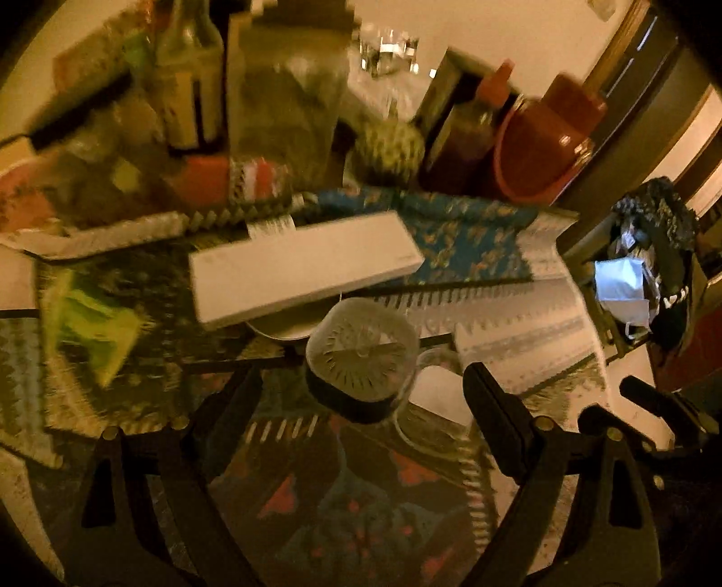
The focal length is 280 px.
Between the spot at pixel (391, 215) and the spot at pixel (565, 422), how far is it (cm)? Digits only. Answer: 24.9
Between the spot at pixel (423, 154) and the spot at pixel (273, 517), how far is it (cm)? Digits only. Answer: 34.7
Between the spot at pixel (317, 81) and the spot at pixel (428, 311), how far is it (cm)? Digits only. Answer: 20.3
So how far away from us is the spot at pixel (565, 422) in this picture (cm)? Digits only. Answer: 18.5
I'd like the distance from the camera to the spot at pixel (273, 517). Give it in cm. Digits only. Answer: 12.8
